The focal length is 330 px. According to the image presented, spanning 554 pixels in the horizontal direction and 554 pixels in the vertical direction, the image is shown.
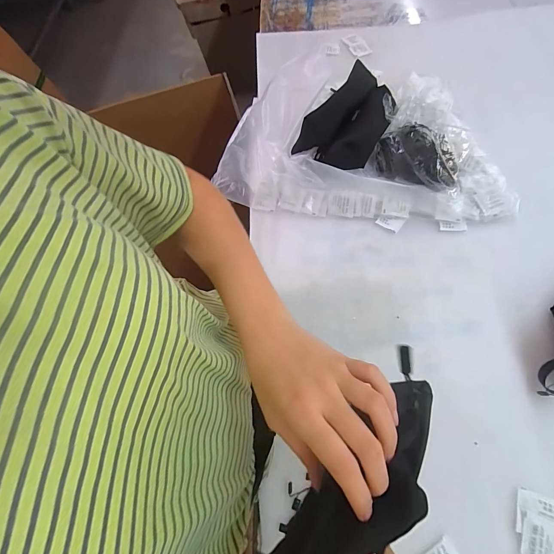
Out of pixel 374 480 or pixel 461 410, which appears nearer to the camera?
pixel 374 480

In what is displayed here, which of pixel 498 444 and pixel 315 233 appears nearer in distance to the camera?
pixel 498 444

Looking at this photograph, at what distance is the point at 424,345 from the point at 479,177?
0.280m

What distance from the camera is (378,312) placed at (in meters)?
0.444

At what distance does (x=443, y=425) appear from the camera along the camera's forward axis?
0.383 m

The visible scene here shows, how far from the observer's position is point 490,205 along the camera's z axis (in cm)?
45.2

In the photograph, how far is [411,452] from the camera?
0.228 metres

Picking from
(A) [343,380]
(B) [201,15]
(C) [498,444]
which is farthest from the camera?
(B) [201,15]

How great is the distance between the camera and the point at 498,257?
44.0 cm

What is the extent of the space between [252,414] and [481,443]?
26.0 centimetres

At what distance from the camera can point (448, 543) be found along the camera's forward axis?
0.340 meters

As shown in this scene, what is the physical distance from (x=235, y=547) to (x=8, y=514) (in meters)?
0.227

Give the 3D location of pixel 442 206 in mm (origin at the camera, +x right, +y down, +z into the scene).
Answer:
(250, -107, 458)

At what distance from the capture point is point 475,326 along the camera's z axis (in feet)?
1.366

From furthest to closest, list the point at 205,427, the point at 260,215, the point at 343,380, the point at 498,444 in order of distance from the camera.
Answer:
the point at 260,215 → the point at 498,444 → the point at 205,427 → the point at 343,380

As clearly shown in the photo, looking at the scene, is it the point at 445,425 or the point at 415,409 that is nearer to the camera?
the point at 415,409

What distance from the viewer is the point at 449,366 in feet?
1.322

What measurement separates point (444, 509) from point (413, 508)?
0.196m

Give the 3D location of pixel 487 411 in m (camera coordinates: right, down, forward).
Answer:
(0.251, 0.157, 0.378)

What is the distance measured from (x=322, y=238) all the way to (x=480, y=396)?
0.967ft

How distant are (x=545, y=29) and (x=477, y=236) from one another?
611 millimetres

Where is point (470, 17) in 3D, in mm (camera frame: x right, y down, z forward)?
(442, -590, 648)

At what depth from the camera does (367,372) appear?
0.238 m
